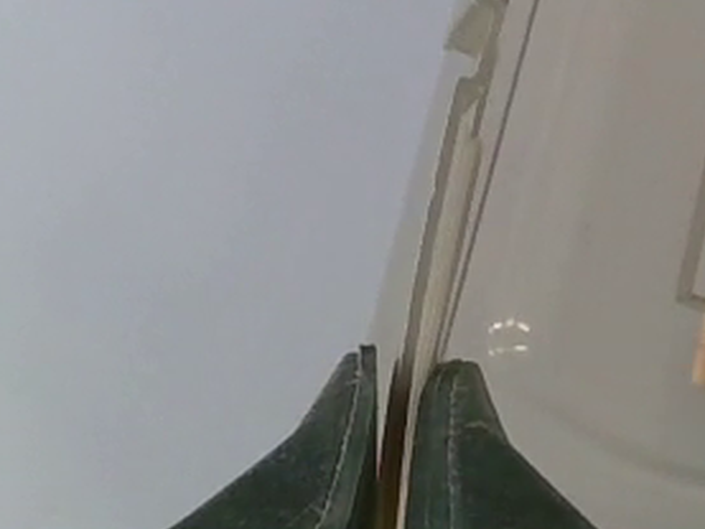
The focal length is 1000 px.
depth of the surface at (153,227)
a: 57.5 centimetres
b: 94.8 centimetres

a: 57.5 centimetres

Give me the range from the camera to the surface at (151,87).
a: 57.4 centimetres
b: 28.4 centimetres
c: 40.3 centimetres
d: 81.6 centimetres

a: 57.4 centimetres

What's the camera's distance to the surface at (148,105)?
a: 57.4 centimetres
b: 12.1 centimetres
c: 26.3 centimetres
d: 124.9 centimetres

a: 57.4 centimetres

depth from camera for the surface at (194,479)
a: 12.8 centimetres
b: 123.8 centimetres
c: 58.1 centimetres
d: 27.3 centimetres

c: 58.1 centimetres

